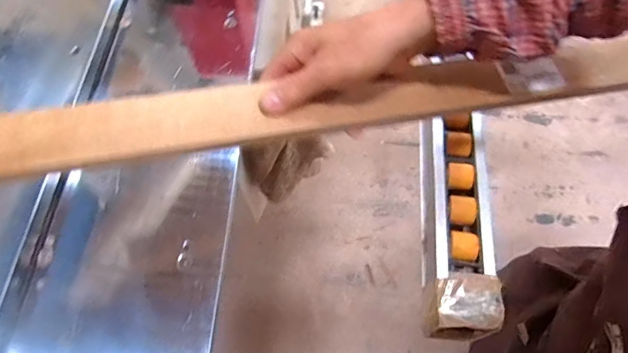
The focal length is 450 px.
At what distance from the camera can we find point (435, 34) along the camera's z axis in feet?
1.087

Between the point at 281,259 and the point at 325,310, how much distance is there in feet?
0.629

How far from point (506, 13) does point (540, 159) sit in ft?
4.026

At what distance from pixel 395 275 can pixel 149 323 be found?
987 mm

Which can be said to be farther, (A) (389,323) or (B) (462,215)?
(A) (389,323)

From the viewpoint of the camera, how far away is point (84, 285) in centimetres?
41.9

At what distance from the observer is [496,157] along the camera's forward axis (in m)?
1.407

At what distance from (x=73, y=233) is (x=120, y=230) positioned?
4.8 cm

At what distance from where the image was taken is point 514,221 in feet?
4.325

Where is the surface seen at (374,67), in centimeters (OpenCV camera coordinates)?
(4.6, -8.2, 33.5)

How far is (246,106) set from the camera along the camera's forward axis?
0.359 meters

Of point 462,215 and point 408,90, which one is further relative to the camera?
point 462,215

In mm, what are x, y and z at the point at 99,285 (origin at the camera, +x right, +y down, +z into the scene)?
(-195, 99, 417)

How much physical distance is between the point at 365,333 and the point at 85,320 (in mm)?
958

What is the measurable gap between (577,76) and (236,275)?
41.68 inches

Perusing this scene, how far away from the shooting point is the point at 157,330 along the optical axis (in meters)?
0.400

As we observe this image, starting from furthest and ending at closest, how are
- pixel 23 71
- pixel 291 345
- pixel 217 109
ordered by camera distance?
pixel 291 345
pixel 23 71
pixel 217 109

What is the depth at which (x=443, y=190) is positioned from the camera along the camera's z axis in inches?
17.84

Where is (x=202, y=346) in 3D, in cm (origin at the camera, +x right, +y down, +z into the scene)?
(-9.5, 14.5, 38.9)

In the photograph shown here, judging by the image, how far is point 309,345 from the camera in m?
1.228

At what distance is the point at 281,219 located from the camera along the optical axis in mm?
1344

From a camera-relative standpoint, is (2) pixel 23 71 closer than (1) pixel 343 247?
Yes

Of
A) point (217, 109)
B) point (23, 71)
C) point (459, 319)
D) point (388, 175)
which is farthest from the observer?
point (388, 175)
